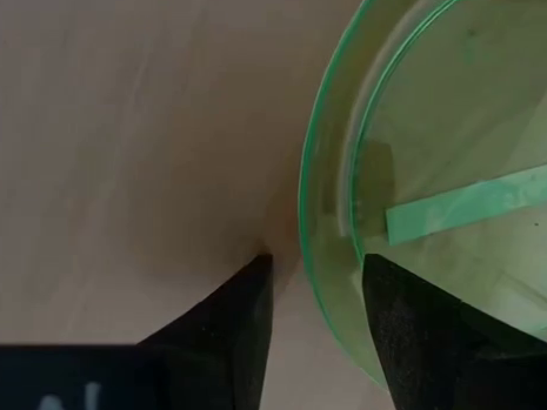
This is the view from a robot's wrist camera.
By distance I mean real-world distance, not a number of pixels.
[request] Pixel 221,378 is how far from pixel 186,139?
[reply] ~6.0 centimeters.
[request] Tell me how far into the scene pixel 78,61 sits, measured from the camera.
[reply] ~8.6 centimeters.
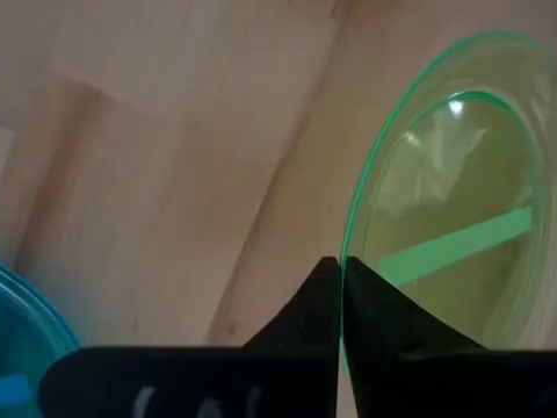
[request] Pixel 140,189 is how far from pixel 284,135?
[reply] ~6.4 centimeters.
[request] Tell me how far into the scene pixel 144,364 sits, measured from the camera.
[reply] ~3.5 centimeters.
